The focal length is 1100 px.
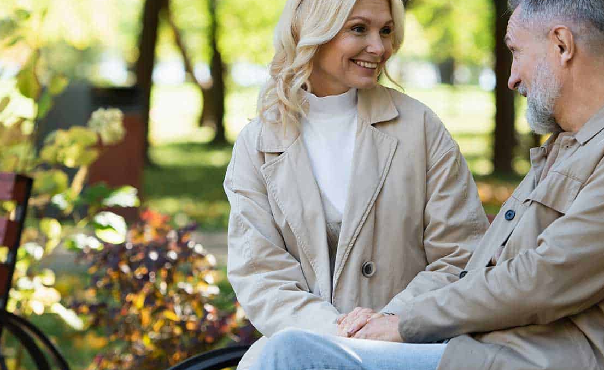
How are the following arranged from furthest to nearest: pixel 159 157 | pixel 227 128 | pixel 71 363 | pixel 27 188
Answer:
pixel 227 128 → pixel 159 157 → pixel 71 363 → pixel 27 188

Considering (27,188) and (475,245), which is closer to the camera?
(475,245)

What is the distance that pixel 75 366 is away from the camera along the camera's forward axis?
6258 mm

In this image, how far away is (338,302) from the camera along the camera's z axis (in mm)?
3459

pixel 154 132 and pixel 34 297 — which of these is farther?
pixel 154 132

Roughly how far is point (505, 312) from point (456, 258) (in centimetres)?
68

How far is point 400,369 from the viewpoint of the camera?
278 centimetres

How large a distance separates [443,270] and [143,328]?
185 centimetres

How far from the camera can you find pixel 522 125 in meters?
31.0

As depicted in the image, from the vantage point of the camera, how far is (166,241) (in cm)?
484

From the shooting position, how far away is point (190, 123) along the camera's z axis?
3990 cm

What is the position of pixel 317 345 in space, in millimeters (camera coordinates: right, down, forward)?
(38, 404, 2773)

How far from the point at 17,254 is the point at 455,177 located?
7.49 ft

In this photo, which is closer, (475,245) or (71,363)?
(475,245)

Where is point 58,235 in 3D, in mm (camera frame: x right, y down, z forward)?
(-1141, 237, 5124)

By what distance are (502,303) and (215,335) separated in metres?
2.14

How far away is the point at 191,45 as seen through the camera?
4657 centimetres

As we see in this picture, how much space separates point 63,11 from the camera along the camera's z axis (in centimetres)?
2908

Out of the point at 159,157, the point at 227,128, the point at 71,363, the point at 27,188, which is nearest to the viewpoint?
the point at 27,188

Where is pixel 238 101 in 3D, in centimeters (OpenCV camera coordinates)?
(-278, -362, 4759)

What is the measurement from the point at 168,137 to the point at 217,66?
5.25 metres

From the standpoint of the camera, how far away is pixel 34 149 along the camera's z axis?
537 cm

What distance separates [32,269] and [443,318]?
2862 millimetres
